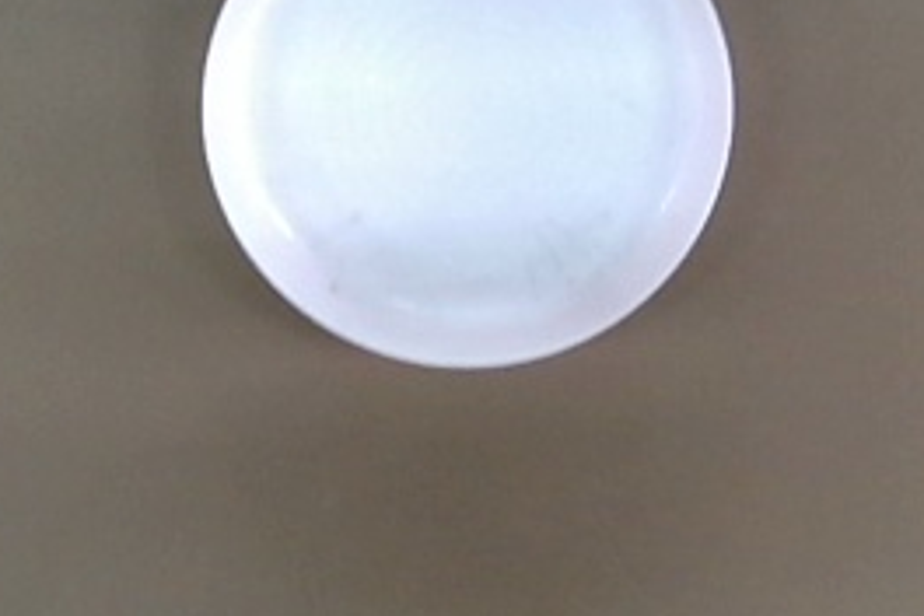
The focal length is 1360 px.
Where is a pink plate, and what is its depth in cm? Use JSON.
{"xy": [470, 103], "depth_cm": 48.9}
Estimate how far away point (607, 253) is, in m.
0.515
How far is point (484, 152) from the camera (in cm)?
49.6
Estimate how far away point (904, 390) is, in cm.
55.4
